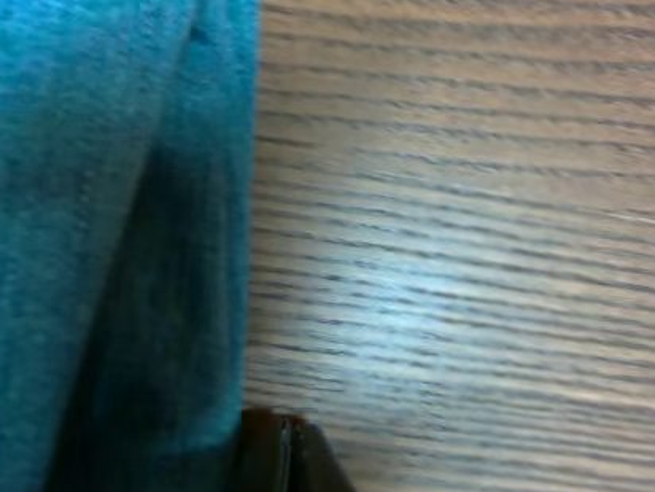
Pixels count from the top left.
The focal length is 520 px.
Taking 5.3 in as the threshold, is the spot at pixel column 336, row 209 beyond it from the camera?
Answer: No.
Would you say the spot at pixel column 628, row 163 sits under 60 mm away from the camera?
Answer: No.
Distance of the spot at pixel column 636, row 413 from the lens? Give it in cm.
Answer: About 11.0 cm from the camera.
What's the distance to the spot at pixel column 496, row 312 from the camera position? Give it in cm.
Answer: It's about 10.7 cm away.
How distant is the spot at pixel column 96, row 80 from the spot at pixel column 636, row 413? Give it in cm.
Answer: 12.1 cm or so.
